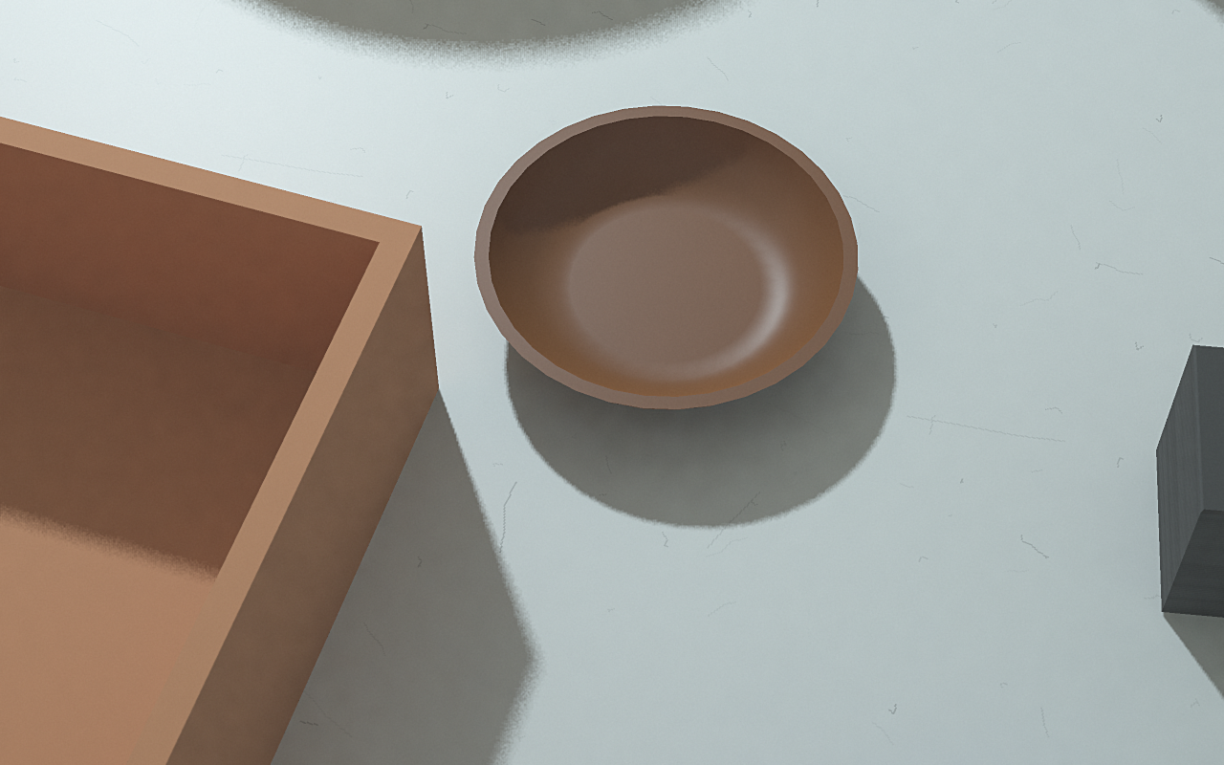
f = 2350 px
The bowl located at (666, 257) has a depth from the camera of 50 centimetres.
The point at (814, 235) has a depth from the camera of 50 centimetres.
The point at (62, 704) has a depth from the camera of 44 centimetres.
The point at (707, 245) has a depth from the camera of 50 centimetres.
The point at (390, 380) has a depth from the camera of 45 centimetres.
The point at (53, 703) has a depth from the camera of 44 centimetres.
